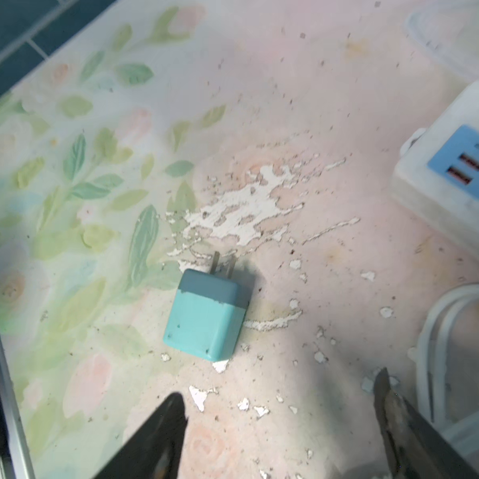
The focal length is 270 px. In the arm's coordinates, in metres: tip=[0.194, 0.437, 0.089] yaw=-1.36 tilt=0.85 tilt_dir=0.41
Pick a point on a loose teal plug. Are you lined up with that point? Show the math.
Loose teal plug: pixel (206, 318)
Where the gripper would land, going straight down: (304, 384)
Offset right in the image ~ -0.053 m
Offset up in the image ~ 0.034 m
Image right, in the arm's axes = (cos(yaw), sin(yaw)) = (cos(-1.36), sin(-1.36)) = (0.209, -0.978)
Image up, in the arm's axes = (-sin(yaw), cos(yaw)) = (0.978, 0.209)
Move = offset right * image right + offset up * image up = -0.053 * (0.209, -0.978) + 0.034 * (0.978, 0.209) = (0.022, 0.059) m
New position = tip + move = (0.194, 0.437) + (0.022, 0.059) = (0.216, 0.496) m
Distance to move = sqrt(0.022**2 + 0.059**2) = 0.063 m
Lined up (within 0.02 m)? 0.063 >= 0.02, so no
